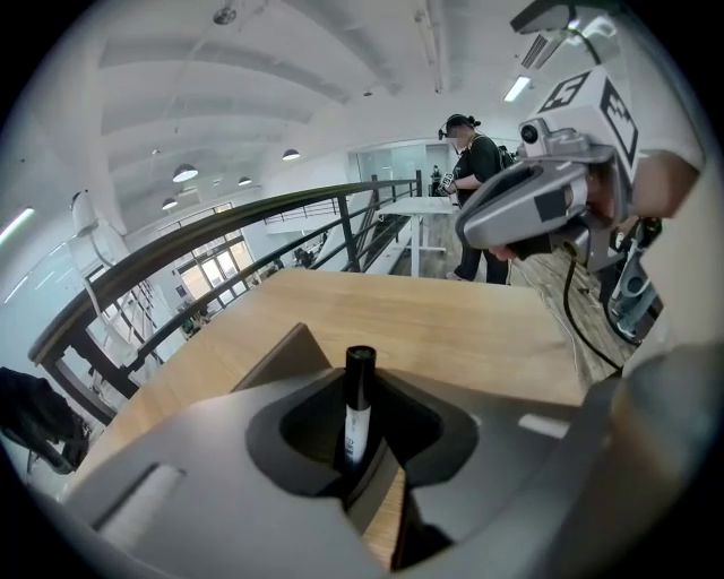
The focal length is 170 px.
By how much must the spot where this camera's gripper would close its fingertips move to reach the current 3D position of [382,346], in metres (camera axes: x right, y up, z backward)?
(0.028, -0.037, -0.149)

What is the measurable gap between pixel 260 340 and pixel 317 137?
19.289 ft

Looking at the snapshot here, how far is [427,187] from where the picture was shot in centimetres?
490.1

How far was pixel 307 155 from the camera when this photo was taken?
434.7cm

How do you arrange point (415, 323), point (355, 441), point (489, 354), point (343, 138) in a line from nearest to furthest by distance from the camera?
1. point (355, 441)
2. point (489, 354)
3. point (415, 323)
4. point (343, 138)

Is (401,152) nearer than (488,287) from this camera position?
No

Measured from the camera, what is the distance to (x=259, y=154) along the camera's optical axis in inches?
173.11

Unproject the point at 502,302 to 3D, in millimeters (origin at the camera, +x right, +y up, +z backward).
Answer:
(285, -27, -282)

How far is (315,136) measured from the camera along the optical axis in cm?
389.3

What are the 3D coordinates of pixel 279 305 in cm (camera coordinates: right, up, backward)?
(-19.8, -4.2, -39.8)

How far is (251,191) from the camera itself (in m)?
5.374

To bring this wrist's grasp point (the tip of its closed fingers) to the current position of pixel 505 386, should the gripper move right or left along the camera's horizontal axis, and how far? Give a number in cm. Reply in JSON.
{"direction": "right", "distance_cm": 18.0}

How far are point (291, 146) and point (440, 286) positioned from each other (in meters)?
6.292

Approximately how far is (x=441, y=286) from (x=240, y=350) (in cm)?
44.5

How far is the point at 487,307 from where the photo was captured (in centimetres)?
28.3

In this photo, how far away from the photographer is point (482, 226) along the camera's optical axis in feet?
0.349

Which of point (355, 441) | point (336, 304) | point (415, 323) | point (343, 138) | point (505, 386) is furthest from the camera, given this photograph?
point (343, 138)

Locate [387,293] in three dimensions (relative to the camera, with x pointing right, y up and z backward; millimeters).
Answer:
(61, -10, -374)

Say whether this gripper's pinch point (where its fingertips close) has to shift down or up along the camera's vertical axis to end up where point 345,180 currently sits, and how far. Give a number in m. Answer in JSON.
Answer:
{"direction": "up", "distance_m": 3.390}

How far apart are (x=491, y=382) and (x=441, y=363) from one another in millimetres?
73

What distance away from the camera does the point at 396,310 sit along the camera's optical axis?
32.3 centimetres

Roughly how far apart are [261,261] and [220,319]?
0.378 meters

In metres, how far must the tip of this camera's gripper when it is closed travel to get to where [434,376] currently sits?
0.145

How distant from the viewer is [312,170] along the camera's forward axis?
15.225 ft

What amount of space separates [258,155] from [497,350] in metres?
7.279

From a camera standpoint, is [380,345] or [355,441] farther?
[380,345]

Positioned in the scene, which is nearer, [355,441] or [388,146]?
[355,441]
